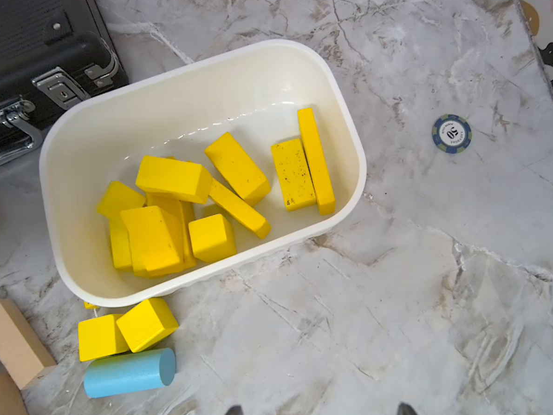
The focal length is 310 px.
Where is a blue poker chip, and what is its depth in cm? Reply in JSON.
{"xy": [452, 135], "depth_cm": 31.9}
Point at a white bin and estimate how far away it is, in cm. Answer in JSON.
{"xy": [242, 92], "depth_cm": 29.9}
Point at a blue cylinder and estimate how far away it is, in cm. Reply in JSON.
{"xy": [130, 372], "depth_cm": 25.0}
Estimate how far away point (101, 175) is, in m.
0.297
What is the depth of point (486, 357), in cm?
28.1
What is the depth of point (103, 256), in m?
0.267
